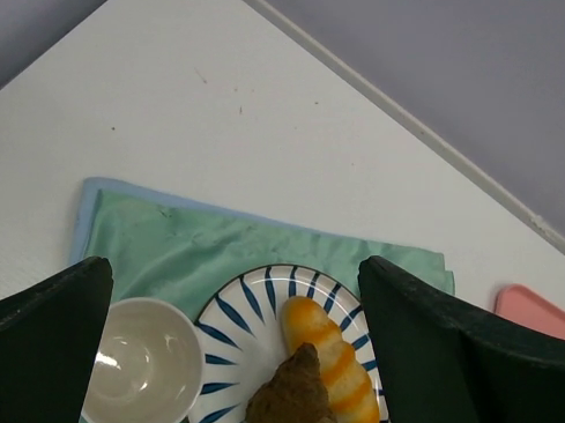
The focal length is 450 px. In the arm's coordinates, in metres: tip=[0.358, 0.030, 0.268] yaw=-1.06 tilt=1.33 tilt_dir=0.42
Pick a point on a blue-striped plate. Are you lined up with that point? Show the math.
Blue-striped plate: at (240, 333)
Spot straight below the gripper: (138, 348)
Offset right in the image ≈ 0.090 m
Offset up in the image ≈ 0.021 m
Image right, in the arm's axes = (cos(yaw), sin(yaw)) = (cos(-1.06), sin(-1.06)) = (0.489, -0.872)
Image up, in the arm's axes = (-sin(yaw), cos(yaw)) = (0.872, 0.489)
Move = offset right × image right + offset up × image up = 0.090 × (0.489, -0.872) + 0.021 × (0.872, 0.489) = (0.062, -0.068) m
New position = tip + move = (0.358, 0.030) + (0.062, -0.068) = (0.420, -0.038) m
Distance to move = √(0.062² + (-0.068)²) = 0.092 m
Lined up (within 0.02 m)? 0.092 ≥ 0.02, so no
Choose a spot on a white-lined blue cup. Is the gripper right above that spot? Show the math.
White-lined blue cup: at (148, 370)
Spot straight below the gripper: (138, 348)
Offset right in the image ≈ 0.009 m
Offset up in the image ≈ -0.015 m
Image right, in the arm's axes = (cos(yaw), sin(yaw)) = (cos(-1.06), sin(-1.06)) = (0.489, -0.872)
Image up, in the arm's axes = (-sin(yaw), cos(yaw)) = (0.872, 0.489)
Move = offset right × image right + offset up × image up = 0.009 × (0.489, -0.872) + (-0.015) × (0.872, 0.489) = (-0.009, -0.015) m
New position = tip + move = (0.358, 0.030) + (-0.009, -0.015) = (0.349, 0.015) m
Distance to move = √((-0.009)² + (-0.015)²) = 0.017 m
Lined up (within 0.02 m)? 0.017 < 0.02, so yes
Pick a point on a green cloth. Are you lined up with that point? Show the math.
Green cloth: at (171, 254)
Spot straight below the gripper: (138, 348)
Offset right in the image ≈ 0.024 m
Offset up in the image ≈ 0.083 m
Image right, in the arm's axes = (cos(yaw), sin(yaw)) = (cos(-1.06), sin(-1.06)) = (0.489, -0.872)
Image up, in the arm's axes = (-sin(yaw), cos(yaw)) = (0.872, 0.489)
Move = offset right × image right + offset up × image up = 0.024 × (0.489, -0.872) + 0.083 × (0.872, 0.489) = (0.084, 0.020) m
New position = tip + move = (0.358, 0.030) + (0.084, 0.020) = (0.442, 0.050) m
Distance to move = √(0.084² + 0.020²) = 0.086 m
Lined up (within 0.02 m)? 0.086 ≥ 0.02, so no
